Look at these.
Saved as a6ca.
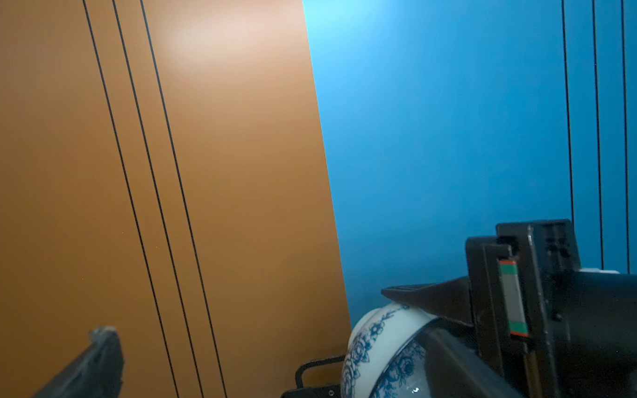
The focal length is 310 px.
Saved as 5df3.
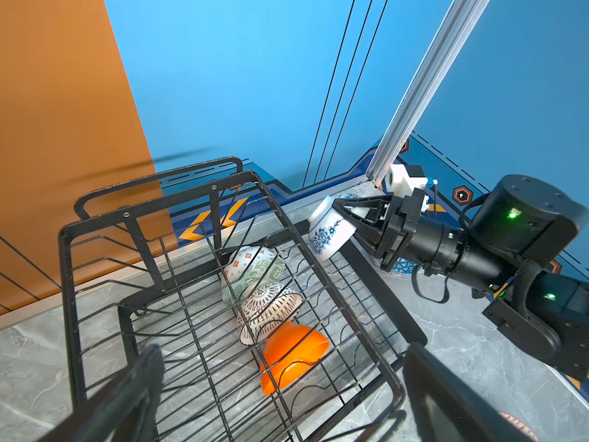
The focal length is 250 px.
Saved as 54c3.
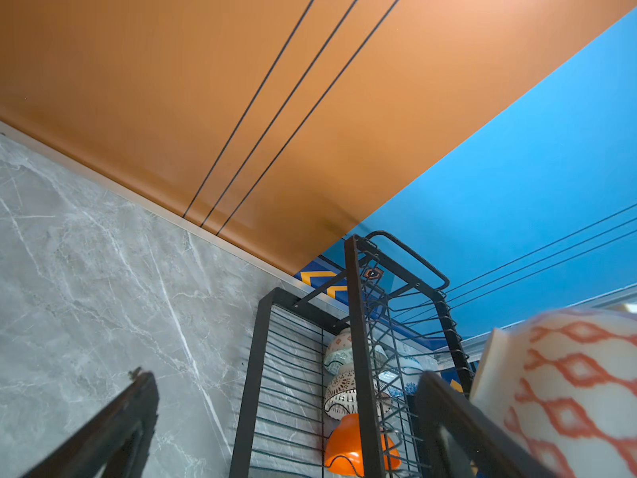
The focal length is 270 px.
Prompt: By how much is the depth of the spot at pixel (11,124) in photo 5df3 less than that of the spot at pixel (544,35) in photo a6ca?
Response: 0.185 m.

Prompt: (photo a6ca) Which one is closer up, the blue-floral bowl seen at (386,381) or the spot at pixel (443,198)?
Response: The blue-floral bowl seen at (386,381).

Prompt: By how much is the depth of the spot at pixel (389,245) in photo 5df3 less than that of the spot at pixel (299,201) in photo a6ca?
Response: 0.134 m.

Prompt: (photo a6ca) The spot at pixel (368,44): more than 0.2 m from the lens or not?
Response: Yep.

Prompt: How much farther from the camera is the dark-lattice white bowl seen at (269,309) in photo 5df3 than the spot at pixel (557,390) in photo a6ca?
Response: 0.221 m.

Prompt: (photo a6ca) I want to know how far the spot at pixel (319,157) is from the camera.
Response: About 0.429 m.

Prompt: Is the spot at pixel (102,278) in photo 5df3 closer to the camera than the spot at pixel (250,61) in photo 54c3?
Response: Nope.

